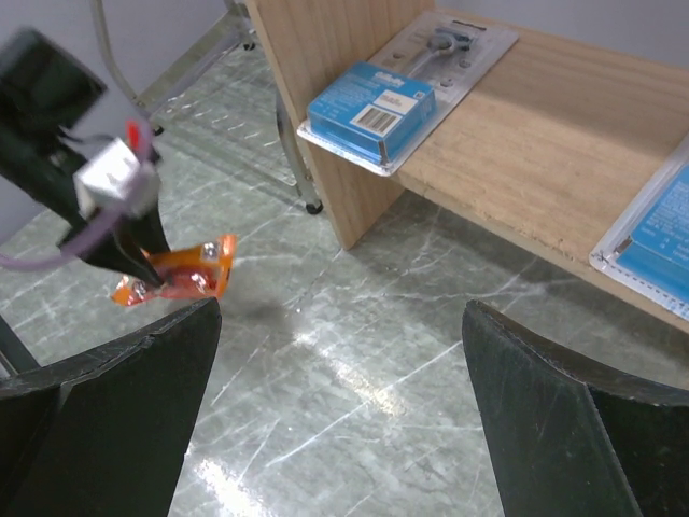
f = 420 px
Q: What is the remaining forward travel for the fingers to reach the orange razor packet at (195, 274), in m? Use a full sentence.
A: To be level with the orange razor packet at (195, 274), the gripper must still advance 0.185 meters.
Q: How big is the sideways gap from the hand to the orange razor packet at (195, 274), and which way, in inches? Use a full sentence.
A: To line the gripper up with the orange razor packet at (195, 274), it needs to move 6.3 inches to the left.
